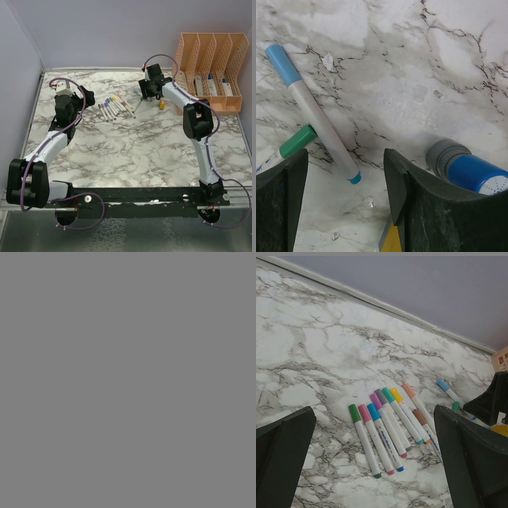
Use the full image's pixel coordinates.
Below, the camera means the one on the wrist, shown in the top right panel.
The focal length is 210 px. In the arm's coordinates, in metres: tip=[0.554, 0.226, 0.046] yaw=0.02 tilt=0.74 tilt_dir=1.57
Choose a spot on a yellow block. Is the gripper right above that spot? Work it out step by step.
Yellow block: at (391, 239)
Spot straight below the gripper: (345, 146)
Error right in the image ≈ 0.036 m
Error up in the image ≈ -0.078 m
Image right, in the arm's axes = (cos(yaw), sin(yaw)) = (cos(0.02), sin(0.02)) = (1.000, 0.020)
Image up, in the arm's axes = (-sin(yaw), cos(yaw)) = (-0.020, 1.000)
Move = error right · image right + error up · image up = 0.036 · (1.000, 0.020) + (-0.078) · (-0.020, 1.000) = (0.038, -0.077) m
Goal = tip + move = (0.554, 0.226) + (0.038, -0.077) = (0.592, 0.149) m
Length of the move = √(0.038² + (-0.077)²) = 0.086 m
Lined up (within 0.02 m)? 0.086 ≥ 0.02, so no
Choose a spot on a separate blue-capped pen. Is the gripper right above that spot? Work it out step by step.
Separate blue-capped pen: at (313, 115)
Spot straight below the gripper: (345, 146)
Error right in the image ≈ -0.024 m
Error up in the image ≈ 0.025 m
Image right, in the arm's axes = (cos(yaw), sin(yaw)) = (cos(0.02), sin(0.02)) = (1.000, 0.020)
Image up, in the arm's axes = (-sin(yaw), cos(yaw)) = (-0.020, 1.000)
Move = error right · image right + error up · image up = -0.024 · (1.000, 0.020) + 0.025 · (-0.020, 1.000) = (-0.025, 0.025) m
Goal = tip + move = (0.554, 0.226) + (-0.025, 0.025) = (0.529, 0.251) m
Length of the move = √((-0.025)² + 0.025²) = 0.035 m
Lined up (within 0.02 m)? 0.035 ≥ 0.02, so no
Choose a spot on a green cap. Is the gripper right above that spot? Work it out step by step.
Green cap: at (297, 141)
Spot straight below the gripper: (345, 146)
Error right in the image ≈ -0.038 m
Error up in the image ≈ 0.005 m
Image right, in the arm's axes = (cos(yaw), sin(yaw)) = (cos(0.02), sin(0.02)) = (1.000, 0.020)
Image up, in the arm's axes = (-sin(yaw), cos(yaw)) = (-0.020, 1.000)
Move = error right · image right + error up · image up = -0.038 · (1.000, 0.020) + 0.005 · (-0.020, 1.000) = (-0.038, 0.004) m
Goal = tip + move = (0.554, 0.226) + (-0.038, 0.004) = (0.516, 0.230) m
Length of the move = √((-0.038)² + 0.004²) = 0.038 m
Lined up (within 0.02 m)? 0.038 ≥ 0.02, so no
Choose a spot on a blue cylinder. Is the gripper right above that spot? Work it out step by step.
Blue cylinder: at (464, 171)
Spot straight below the gripper: (345, 146)
Error right in the image ≈ 0.074 m
Error up in the image ≈ -0.006 m
Image right, in the arm's axes = (cos(yaw), sin(yaw)) = (cos(0.02), sin(0.02)) = (1.000, 0.020)
Image up, in the arm's axes = (-sin(yaw), cos(yaw)) = (-0.020, 1.000)
Move = error right · image right + error up · image up = 0.074 · (1.000, 0.020) + (-0.006) · (-0.020, 1.000) = (0.074, -0.005) m
Goal = tip + move = (0.554, 0.226) + (0.074, -0.005) = (0.628, 0.221) m
Length of the move = √(0.074² + (-0.005)²) = 0.074 m
Lined up (within 0.02 m)? 0.074 ≥ 0.02, so no
